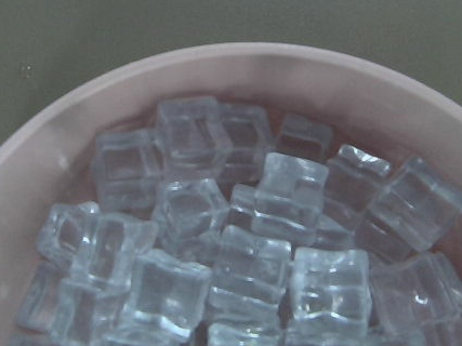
(1) The ice at column 127, row 163 — depth?
Solution: About 0.18 meters from the camera.
